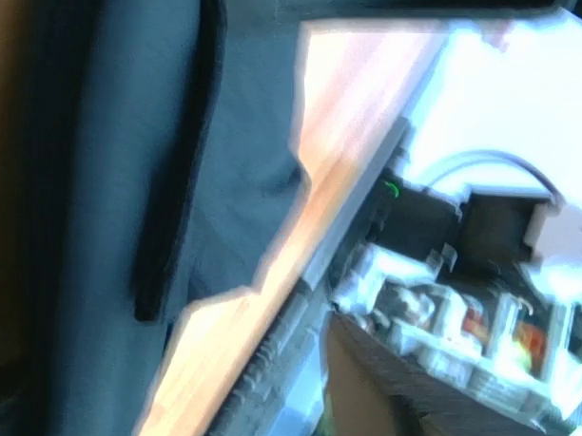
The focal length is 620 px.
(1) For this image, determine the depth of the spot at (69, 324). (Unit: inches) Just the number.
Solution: 4.3
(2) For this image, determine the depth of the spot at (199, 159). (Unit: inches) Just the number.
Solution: 5.1
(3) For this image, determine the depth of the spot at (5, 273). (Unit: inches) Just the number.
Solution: 4.2
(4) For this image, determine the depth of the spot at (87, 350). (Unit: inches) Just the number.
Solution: 4.6
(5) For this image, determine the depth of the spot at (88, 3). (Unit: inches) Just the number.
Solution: 3.8
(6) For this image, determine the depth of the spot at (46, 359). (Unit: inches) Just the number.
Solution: 4.0
